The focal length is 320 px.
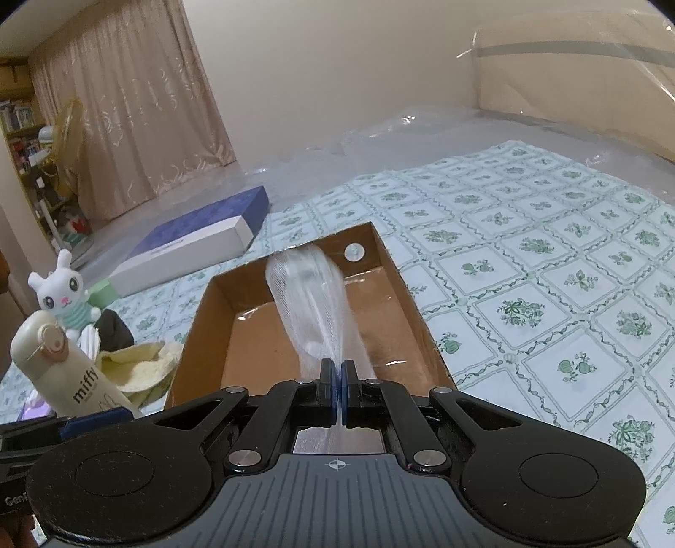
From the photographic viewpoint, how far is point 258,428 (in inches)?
2.84

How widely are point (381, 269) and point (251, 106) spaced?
115.8 centimetres

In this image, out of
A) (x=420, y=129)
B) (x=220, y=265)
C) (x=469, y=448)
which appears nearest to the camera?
(x=469, y=448)

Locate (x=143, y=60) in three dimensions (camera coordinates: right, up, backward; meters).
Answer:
(-1.288, 1.534, -1.372)

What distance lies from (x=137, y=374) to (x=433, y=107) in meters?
1.53

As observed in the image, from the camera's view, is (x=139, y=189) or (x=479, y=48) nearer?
(x=479, y=48)

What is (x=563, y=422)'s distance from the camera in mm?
178

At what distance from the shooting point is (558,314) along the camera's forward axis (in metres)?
0.26

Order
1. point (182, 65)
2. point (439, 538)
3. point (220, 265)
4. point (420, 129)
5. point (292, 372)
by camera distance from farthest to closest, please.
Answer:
1. point (182, 65)
2. point (420, 129)
3. point (220, 265)
4. point (292, 372)
5. point (439, 538)

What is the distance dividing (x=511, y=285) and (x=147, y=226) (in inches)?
50.75

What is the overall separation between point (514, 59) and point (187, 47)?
1.87 m

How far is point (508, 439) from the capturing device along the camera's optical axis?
0.203 feet

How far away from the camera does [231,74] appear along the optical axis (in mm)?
1054

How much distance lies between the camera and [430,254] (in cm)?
39.3

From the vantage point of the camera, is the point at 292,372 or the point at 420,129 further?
the point at 420,129

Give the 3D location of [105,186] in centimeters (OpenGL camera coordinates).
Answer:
(-168.8, 76.3, -175.1)

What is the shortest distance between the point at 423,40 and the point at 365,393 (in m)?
1.61

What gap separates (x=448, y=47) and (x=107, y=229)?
7.485 ft

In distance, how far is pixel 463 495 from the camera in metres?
0.05

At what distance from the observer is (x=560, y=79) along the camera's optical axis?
739mm

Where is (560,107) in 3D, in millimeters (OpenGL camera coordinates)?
(840, 692, -810)

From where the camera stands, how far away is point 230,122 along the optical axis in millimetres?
1173

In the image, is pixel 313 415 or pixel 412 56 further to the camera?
pixel 412 56
